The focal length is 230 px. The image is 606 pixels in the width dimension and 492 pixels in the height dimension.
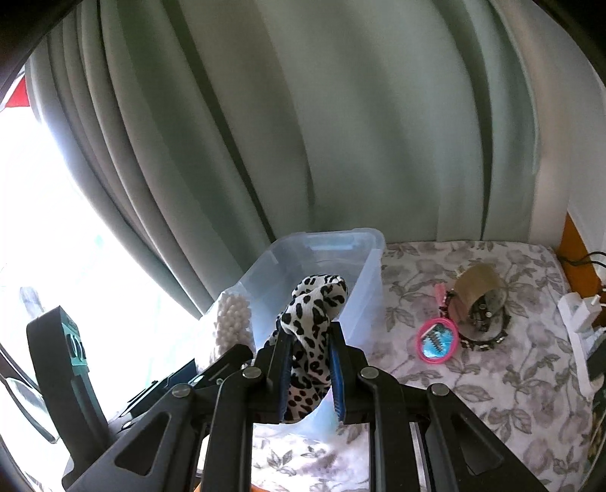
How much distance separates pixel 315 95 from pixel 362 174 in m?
0.173

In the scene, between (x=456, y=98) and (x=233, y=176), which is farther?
(x=233, y=176)

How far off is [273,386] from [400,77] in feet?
1.356

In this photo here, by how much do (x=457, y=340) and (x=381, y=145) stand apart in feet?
1.128

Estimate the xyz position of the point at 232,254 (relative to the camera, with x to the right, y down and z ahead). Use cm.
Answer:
(-15.6, -1.2, 47.7)

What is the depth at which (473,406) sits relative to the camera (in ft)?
0.675

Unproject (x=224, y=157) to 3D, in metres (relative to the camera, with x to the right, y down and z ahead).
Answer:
(-0.169, -0.212, 0.427)

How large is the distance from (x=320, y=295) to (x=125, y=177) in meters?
0.341

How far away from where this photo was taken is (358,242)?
0.326m

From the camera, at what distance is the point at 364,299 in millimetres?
254

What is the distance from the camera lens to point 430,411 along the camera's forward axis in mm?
55

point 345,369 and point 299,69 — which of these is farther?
point 299,69

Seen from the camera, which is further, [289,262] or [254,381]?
[289,262]

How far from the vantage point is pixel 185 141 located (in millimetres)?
356

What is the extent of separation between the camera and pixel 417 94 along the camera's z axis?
0.270 metres

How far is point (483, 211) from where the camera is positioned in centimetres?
37.1

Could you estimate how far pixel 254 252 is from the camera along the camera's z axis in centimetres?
53.3

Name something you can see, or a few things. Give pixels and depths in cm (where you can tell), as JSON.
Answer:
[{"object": "pink comb", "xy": [441, 297], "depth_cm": 35.6}, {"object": "cardboard tube", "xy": [475, 284], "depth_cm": 27.7}, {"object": "white power strip", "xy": [580, 314]}, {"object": "black-and-white leopard-print scrunchie", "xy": [314, 307], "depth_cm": 11.1}, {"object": "floral cloth", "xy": [492, 379]}, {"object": "container", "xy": [364, 288], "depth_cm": 25.4}]
